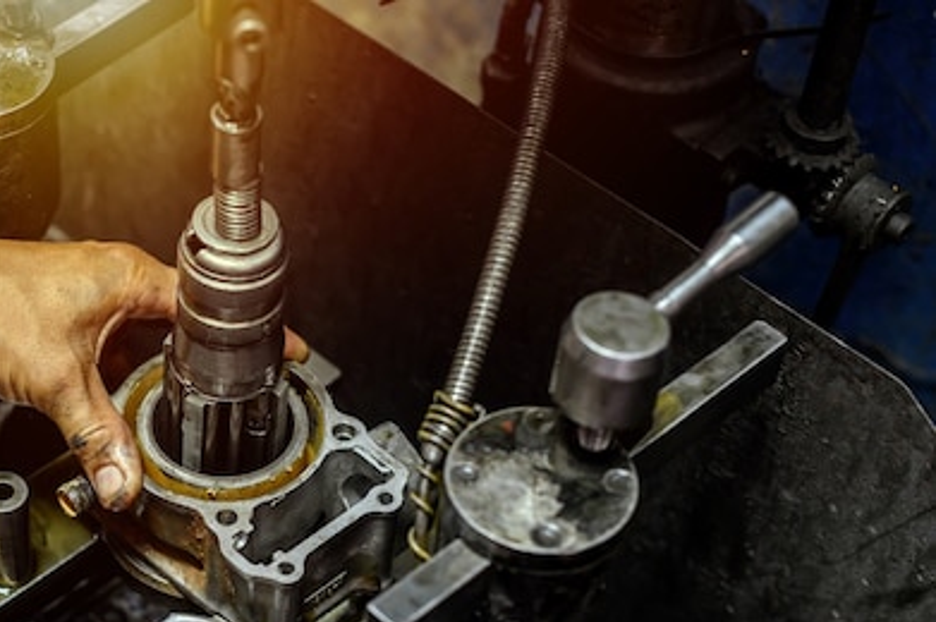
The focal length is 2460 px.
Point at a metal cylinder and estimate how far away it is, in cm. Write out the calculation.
Location: (226, 350)
Endpoints: (211, 202), (219, 474)
Size in the image = sqrt((219 - 211)^2 + (474 - 202)^2) = 272 px
Real size ≈ 10.7 cm
Depth = focal length * real size / size in the image = 2460 * 10.7 / 272 = 96.8 cm
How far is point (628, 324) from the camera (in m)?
0.84
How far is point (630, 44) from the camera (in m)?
1.15
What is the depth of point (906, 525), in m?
1.01
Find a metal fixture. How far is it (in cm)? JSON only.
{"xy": [537, 613], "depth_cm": 88.7}
